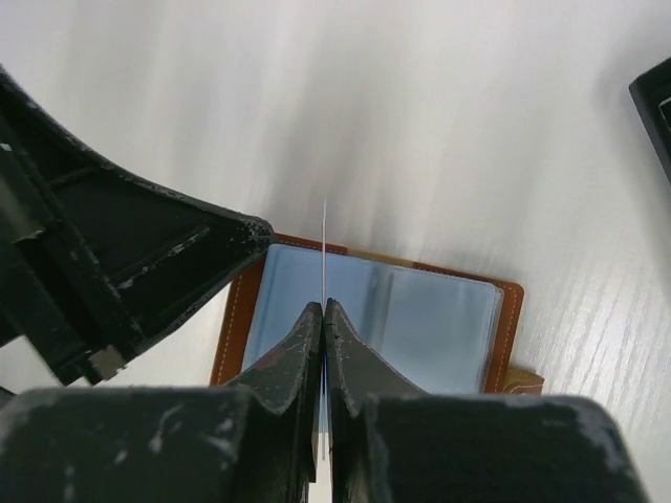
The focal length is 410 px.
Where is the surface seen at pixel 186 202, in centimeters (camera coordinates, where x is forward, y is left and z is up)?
(16.1, 5.9, 2.1)

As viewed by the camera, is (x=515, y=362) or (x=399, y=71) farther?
(x=399, y=71)

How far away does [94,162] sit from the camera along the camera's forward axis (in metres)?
0.134

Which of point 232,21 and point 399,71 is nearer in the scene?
point 399,71

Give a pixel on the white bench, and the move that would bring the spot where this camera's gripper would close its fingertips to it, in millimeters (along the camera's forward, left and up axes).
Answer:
[472,126], offset (72, -78, 90)

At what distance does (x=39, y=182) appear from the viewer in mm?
116

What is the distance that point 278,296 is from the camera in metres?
0.238

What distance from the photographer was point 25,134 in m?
0.124

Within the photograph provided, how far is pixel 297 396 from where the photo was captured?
70mm

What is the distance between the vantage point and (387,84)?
0.771 ft

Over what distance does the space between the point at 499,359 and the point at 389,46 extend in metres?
0.184

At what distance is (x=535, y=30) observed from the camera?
213 millimetres

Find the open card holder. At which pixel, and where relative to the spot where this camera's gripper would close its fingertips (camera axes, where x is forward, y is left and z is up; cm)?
[419, 320], offset (6.2, -4.7, -1.3)

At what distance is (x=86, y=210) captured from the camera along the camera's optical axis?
0.448 ft

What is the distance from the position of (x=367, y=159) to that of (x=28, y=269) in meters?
0.172

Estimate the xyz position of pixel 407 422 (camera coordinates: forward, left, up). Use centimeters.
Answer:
(3.2, -0.6, -1.3)

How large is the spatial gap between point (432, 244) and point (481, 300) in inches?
1.57

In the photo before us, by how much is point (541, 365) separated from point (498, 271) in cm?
5.1

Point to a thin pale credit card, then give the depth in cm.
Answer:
(323,234), 24.0 cm

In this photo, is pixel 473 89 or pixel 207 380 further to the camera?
pixel 207 380
